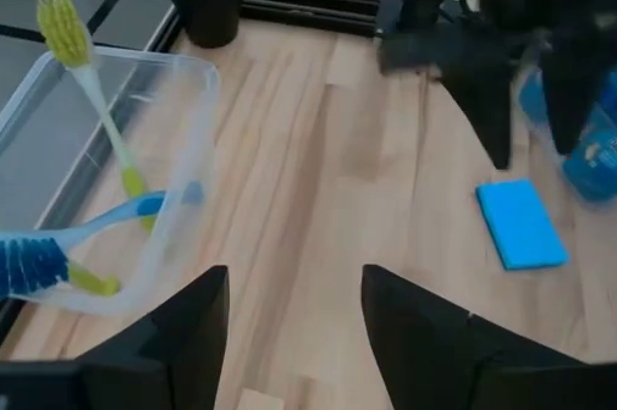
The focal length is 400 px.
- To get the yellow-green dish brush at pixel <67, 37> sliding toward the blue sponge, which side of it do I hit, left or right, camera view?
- Left
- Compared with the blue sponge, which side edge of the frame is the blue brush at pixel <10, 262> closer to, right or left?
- Left
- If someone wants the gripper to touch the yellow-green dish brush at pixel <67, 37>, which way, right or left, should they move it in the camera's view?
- Left
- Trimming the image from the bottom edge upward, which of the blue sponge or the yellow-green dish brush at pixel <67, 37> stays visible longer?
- The yellow-green dish brush
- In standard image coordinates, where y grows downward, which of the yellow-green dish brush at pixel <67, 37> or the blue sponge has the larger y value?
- The blue sponge
